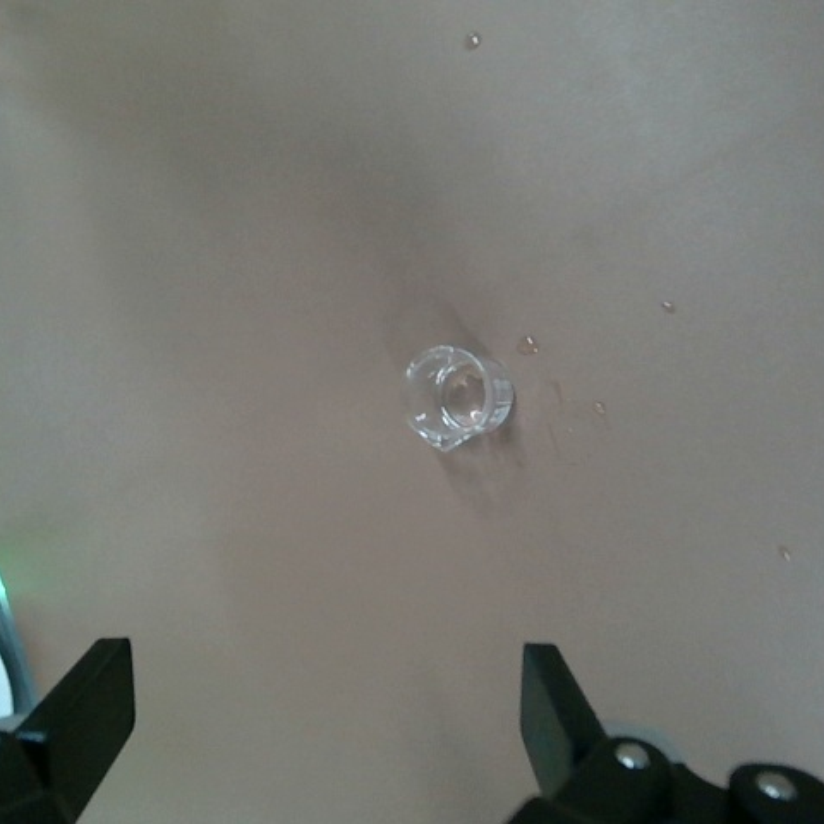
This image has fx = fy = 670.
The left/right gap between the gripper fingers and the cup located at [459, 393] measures 6.1 cm to the right.
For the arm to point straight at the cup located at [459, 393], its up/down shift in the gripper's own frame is 4.6 cm up.
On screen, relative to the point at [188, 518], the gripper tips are lower.
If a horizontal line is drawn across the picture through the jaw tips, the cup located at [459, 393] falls above it.
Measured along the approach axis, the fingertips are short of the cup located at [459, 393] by 23.0 cm.
